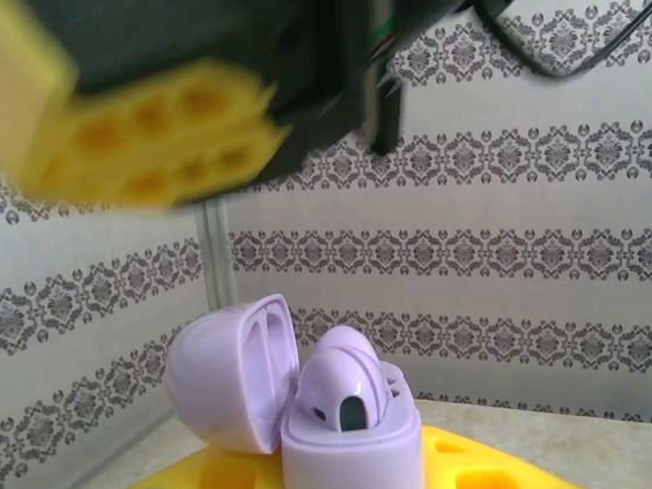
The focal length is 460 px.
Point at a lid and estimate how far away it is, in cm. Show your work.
Pixel: (232, 361)
Endpoints: (218, 311), (253, 452)
Size in pixels = √((253 - 218)² + (452 - 311)²) = 145 px
True size ≈ 2.2 cm
Distance = focal length · true size / size in pixels = 460 · 2.2 / 145 = 7.0 cm
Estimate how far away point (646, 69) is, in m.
0.534
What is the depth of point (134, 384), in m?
0.641
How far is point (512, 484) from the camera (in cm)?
6.6
